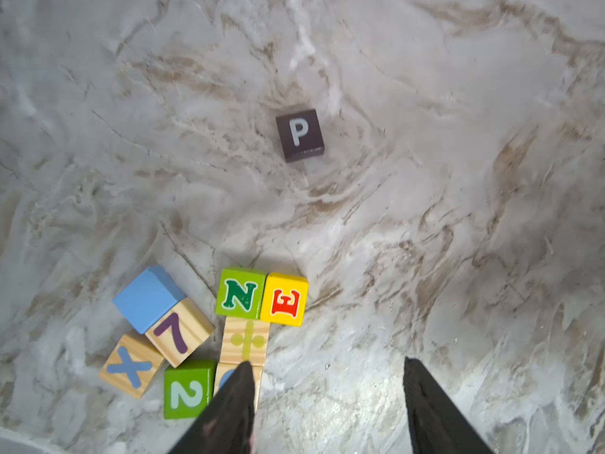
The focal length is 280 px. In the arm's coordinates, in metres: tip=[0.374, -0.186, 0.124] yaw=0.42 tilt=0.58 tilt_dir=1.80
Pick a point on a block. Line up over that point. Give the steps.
Block: at (284, 303)
Spot straight below the gripper: (313, 306)
Error right in the picture ≈ -0.021 m
Error up in the picture ≈ 0.006 m
Picture right, in the arm's axes = (cos(yaw), sin(yaw)) = (cos(0.42), sin(0.42)) = (0.913, 0.408)
Picture up, in the arm's axes = (-sin(yaw), cos(yaw)) = (-0.408, 0.913)
Move = error right · picture right + error up · picture up = -0.021 · (0.913, 0.408) + 0.006 · (-0.408, 0.913) = (-0.022, -0.003) m
Goal = tip + move = (0.374, -0.186) + (-0.022, -0.003) = (0.352, -0.189) m
Distance to move = √((-0.022)² + (-0.003)²) = 0.022 m
Lined up before the move (within 0.02 m)? 0.022 ≥ 0.02, so no
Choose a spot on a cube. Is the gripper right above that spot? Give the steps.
Cube: at (188, 390)
Spot straight below the gripper: (313, 306)
Error right in the picture ≈ -0.082 m
Error up in the picture ≈ -0.046 m
Picture right, in the arm's axes = (cos(yaw), sin(yaw)) = (cos(0.42), sin(0.42)) = (0.913, 0.408)
Picture up, in the arm's axes = (-sin(yaw), cos(yaw)) = (-0.408, 0.913)
Move = error right · picture right + error up · picture up = -0.082 · (0.913, 0.408) + (-0.046) · (-0.408, 0.913) = (-0.056, -0.075) m
Goal = tip + move = (0.374, -0.186) + (-0.056, -0.075) = (0.318, -0.261) m
Distance to move = √((-0.056)² + (-0.075)²) = 0.094 m
Lined up (within 0.02 m)? 0.094 ≥ 0.02, so no
